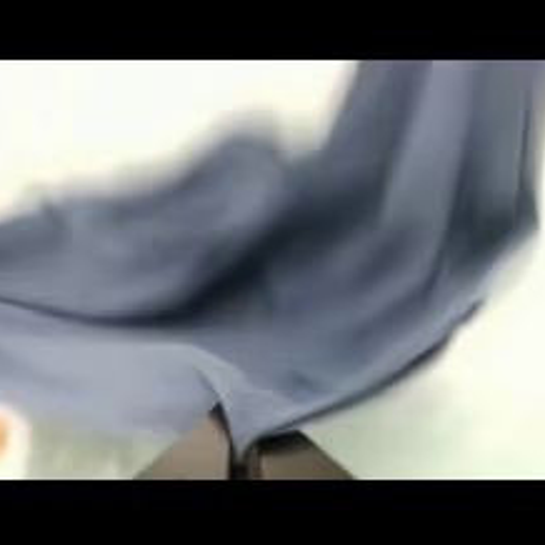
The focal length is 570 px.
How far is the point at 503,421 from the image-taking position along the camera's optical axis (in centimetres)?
35.8

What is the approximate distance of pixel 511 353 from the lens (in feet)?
1.166

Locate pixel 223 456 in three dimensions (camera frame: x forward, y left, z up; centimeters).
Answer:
(14.5, 1.2, -4.7)

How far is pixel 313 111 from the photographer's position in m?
0.387

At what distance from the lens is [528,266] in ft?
1.149

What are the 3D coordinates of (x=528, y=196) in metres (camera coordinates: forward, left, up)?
(0.346, -0.148, 0.044)

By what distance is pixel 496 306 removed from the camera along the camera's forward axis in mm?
359

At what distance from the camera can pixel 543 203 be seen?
348 millimetres

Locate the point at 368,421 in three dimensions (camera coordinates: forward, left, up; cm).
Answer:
(40.1, -6.7, -10.4)

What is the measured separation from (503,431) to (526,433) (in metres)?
0.012

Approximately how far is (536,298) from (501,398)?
64 mm

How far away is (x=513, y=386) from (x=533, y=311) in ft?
0.154

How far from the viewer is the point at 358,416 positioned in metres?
0.405

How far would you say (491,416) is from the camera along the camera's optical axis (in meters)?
0.361

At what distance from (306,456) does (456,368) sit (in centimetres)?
25.4

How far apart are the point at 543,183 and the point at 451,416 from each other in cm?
15.2

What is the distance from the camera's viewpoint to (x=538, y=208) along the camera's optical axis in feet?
1.141
